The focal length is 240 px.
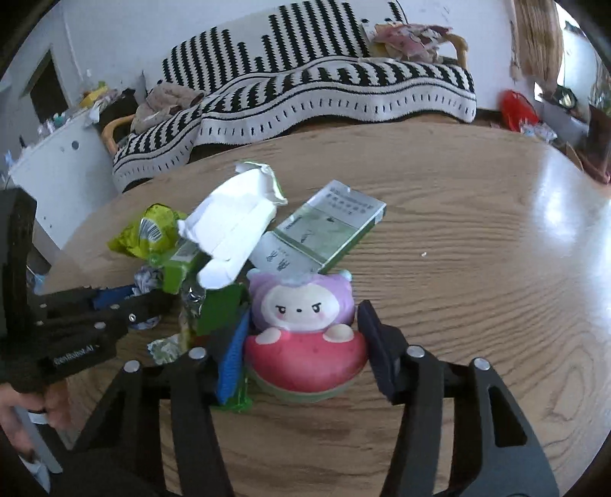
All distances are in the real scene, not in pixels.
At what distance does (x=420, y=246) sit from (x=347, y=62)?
48.42 inches

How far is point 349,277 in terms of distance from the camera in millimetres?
126

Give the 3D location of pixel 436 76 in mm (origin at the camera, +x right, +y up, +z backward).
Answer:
(473, 634, -578)

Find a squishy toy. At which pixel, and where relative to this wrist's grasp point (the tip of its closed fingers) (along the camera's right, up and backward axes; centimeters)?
(302, 329), offset (-0.3, 0.2, 3.1)

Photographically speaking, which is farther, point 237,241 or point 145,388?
point 237,241

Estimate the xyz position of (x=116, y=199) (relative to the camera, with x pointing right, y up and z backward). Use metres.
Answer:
(-0.443, 0.118, -0.402)

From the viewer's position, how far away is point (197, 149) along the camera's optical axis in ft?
2.439

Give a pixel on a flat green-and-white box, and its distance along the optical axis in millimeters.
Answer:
(332, 226), 168 millimeters

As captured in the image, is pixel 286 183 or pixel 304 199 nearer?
pixel 304 199

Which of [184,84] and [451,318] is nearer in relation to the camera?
[451,318]

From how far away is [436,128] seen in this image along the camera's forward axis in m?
0.278

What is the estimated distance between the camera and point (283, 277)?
115mm

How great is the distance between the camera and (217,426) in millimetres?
101

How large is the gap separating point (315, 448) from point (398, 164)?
0.842 ft

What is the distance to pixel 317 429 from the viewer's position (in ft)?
0.309

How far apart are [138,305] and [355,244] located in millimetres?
160

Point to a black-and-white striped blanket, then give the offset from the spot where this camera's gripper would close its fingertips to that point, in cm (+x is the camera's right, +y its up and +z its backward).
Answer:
[325,88], offset (6.0, 57.4, -51.4)

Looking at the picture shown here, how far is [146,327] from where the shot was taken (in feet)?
0.470

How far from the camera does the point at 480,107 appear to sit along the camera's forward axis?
1191 mm

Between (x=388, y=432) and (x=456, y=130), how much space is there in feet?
1.234
